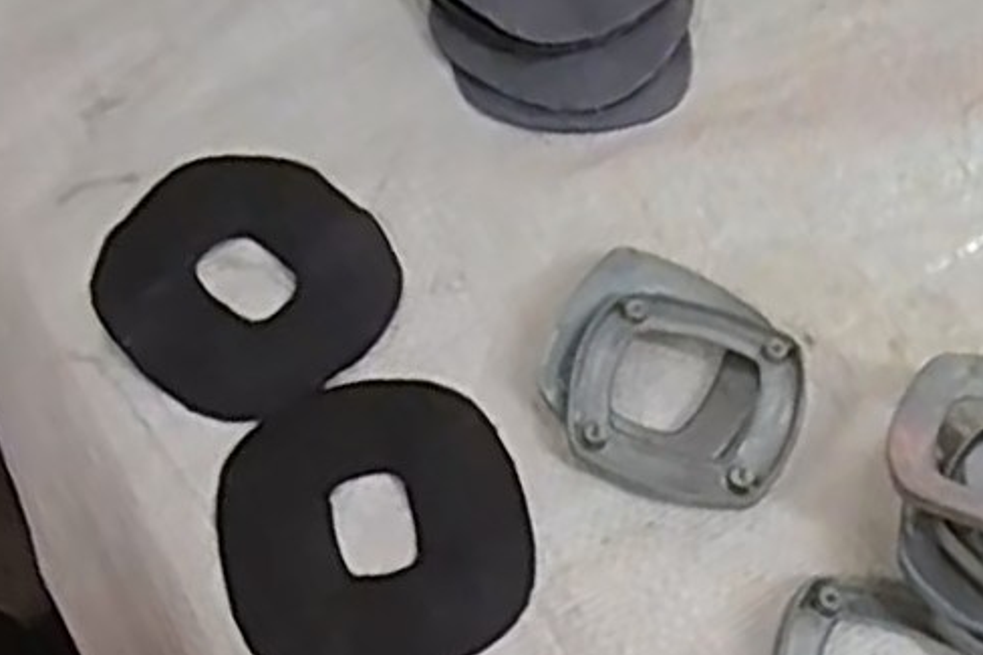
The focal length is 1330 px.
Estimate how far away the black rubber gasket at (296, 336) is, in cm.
37.9
